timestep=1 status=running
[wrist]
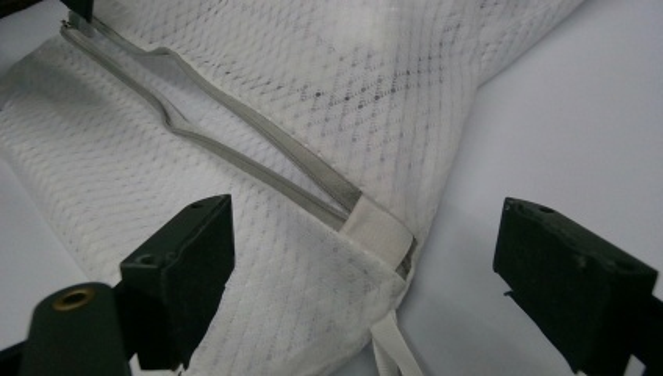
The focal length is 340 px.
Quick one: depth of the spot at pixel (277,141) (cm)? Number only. 16
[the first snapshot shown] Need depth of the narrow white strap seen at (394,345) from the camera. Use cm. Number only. 11
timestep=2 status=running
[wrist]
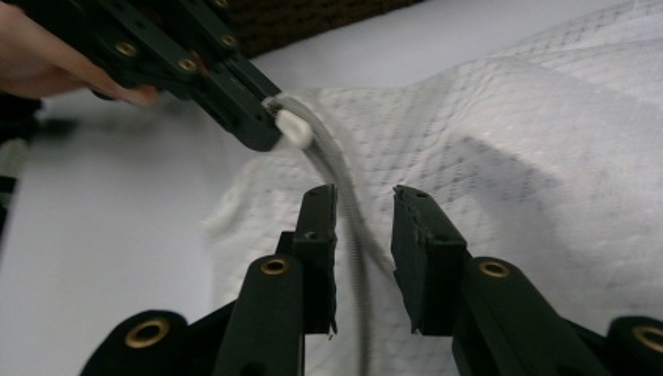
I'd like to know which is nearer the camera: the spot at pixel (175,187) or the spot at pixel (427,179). spot at pixel (427,179)
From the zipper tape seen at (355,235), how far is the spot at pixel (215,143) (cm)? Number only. 13
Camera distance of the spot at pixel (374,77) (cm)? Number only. 25
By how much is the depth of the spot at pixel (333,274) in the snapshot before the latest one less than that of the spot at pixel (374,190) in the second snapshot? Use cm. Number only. 4
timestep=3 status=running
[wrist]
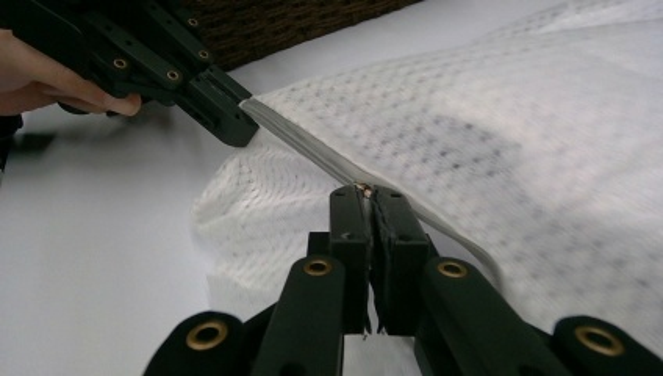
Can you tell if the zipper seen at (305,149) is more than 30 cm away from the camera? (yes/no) no
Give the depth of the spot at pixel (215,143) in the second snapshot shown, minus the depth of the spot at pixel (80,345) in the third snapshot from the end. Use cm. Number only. 18
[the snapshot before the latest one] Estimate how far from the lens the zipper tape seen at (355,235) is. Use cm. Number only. 16
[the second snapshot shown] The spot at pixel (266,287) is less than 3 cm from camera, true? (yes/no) no
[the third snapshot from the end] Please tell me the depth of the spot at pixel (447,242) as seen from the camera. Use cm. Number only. 14
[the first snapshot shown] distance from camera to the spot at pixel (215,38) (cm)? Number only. 21
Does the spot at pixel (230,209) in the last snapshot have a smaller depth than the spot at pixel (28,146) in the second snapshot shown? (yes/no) yes
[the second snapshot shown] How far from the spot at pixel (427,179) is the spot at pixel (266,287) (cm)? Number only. 12
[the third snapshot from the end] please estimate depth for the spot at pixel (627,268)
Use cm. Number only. 6
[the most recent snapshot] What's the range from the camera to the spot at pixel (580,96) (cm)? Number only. 20
